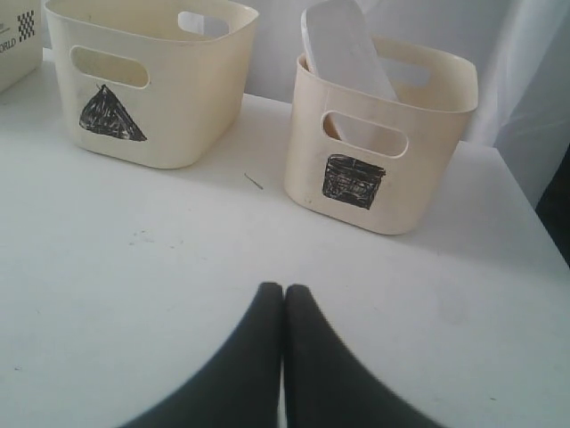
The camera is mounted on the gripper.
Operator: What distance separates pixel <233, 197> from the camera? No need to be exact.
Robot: Roughly 20 in.
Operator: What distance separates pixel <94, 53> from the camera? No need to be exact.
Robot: Roughly 18 in.
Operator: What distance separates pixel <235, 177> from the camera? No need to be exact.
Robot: Roughly 22 in.
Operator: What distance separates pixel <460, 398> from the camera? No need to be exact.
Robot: Roughly 13 in.
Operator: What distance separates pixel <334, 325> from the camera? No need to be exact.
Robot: Roughly 15 in.
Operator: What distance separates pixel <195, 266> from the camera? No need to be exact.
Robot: Roughly 16 in.
